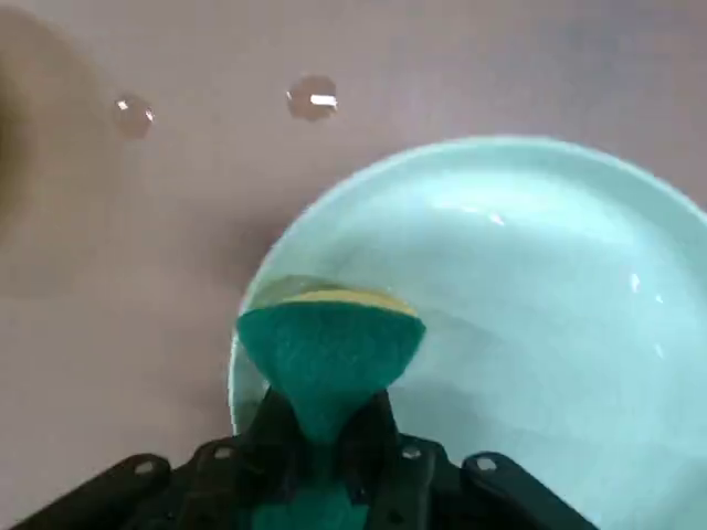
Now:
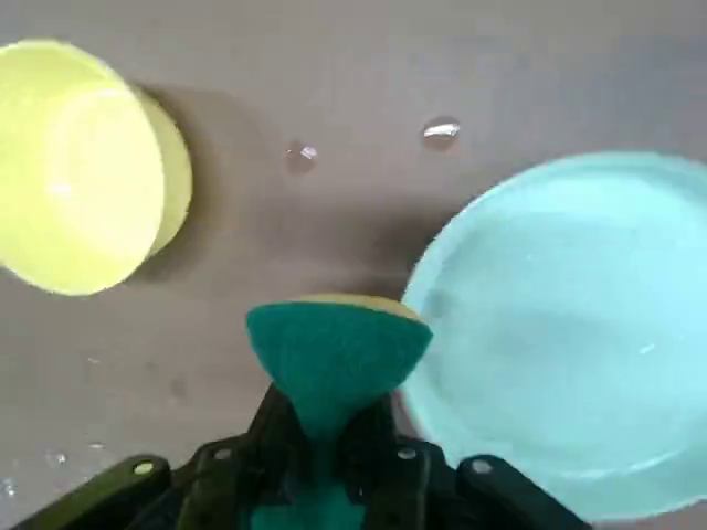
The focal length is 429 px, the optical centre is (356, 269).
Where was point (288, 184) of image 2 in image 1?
[120, 151]
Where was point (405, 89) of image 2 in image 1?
[271, 37]
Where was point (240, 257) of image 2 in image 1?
[55, 243]
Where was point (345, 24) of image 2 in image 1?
out of view
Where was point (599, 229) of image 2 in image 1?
[504, 236]
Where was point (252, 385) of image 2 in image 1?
[68, 413]
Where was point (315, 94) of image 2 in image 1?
[156, 34]
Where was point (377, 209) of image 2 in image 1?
[231, 191]
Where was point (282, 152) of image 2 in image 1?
[112, 108]
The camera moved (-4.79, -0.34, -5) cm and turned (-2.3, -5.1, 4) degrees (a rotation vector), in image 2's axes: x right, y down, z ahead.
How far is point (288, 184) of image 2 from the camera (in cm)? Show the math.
In image 1: (120, 151)
Lens distortion: small
Without the rotation = (120, 151) rotated by (2.3, 5.1, -4) degrees = (157, 153)
Shift in x = 157 − 288 = -131 px
Pixels from centre = 157 − 356 = -199 px
Depth = (focal length × move right − pixels from centre × move ahead) ÷ shift = (429 × (-4.79) − (-199) × (-5)) ÷ (-131) = (-2054.91 − 995) ÷ (-131) = -3049.91 ÷ (-131) = 23.3 cm
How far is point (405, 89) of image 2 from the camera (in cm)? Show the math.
In image 1: (271, 37)
Lens distortion: small
Without the rotation = (271, 37) rotated by (2.3, 5.1, -4) degrees = (292, 23)
Shift in x = 292 − 405 = -113 px
Pixels from centre = 292 − 356 = -64 px
Depth = (focal length × move right − pixels from centre × move ahead) ÷ shift = (429 × (-4.79) − (-64) × (-5)) ÷ (-113) = (-2054.91 − 320) ÷ (-113) = -2374.91 ÷ (-113) = 21.0 cm
